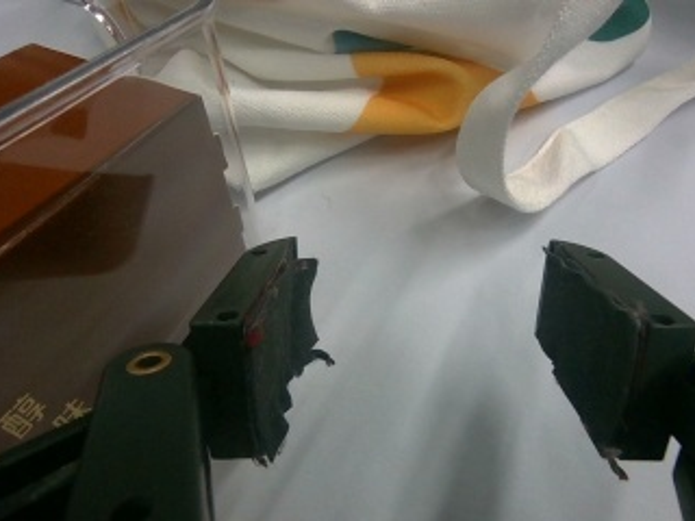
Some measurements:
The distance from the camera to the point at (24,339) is 8.1 centimeters.
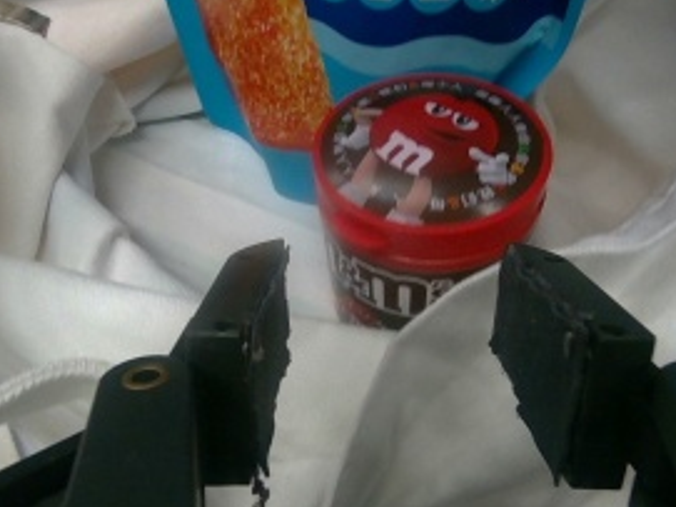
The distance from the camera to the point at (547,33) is 17.3 centimeters.
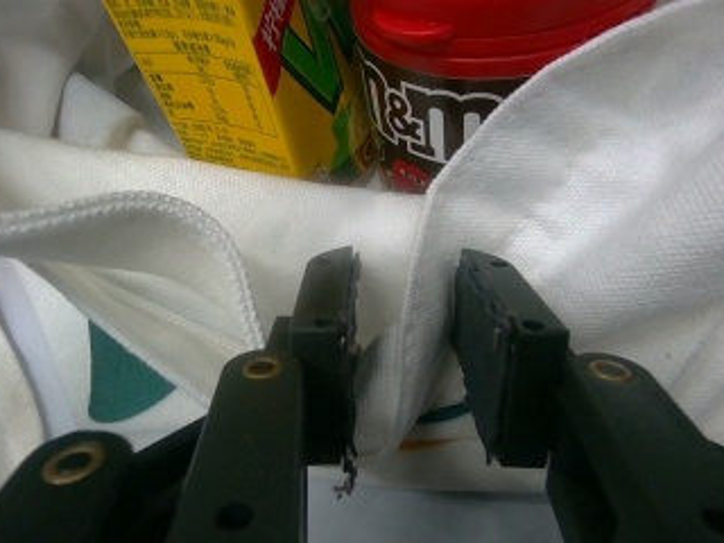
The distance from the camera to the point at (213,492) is 5.0 centimeters.
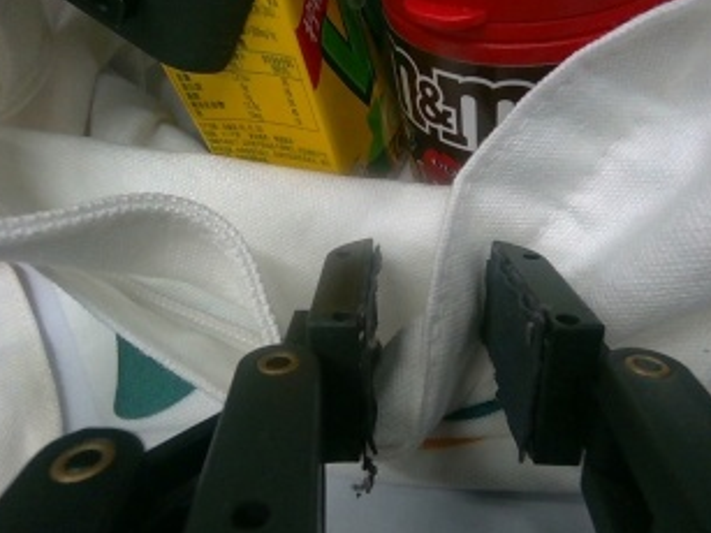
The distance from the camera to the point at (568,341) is 6.4 centimeters.
